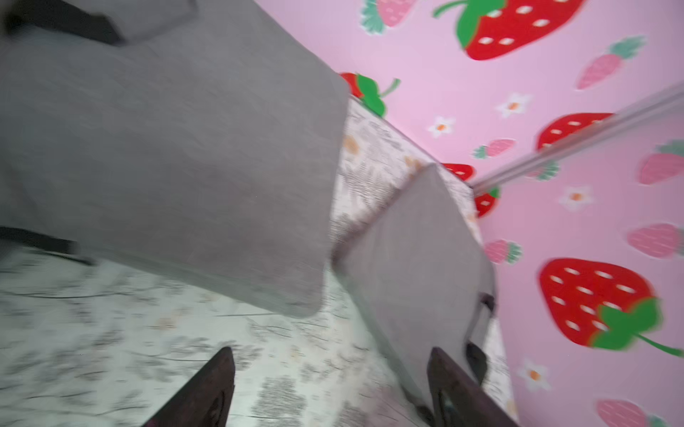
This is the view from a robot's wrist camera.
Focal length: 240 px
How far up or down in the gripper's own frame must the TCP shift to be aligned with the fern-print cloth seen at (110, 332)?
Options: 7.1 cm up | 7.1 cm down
7.1 cm down
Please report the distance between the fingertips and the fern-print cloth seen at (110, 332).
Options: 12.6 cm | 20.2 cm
20.2 cm
